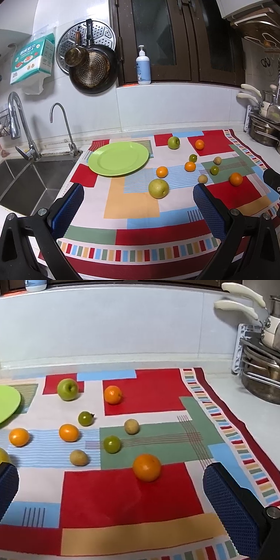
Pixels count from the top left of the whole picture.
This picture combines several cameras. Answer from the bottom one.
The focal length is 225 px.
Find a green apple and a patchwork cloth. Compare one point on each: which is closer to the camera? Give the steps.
Green apple: at (67, 389), depth ~ 49.8 cm
Patchwork cloth: at (126, 503), depth ~ 27.6 cm
Depths: 27.6 < 49.8
Answer: patchwork cloth
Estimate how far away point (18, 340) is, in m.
0.578
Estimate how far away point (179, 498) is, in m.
0.277
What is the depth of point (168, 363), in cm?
62.6
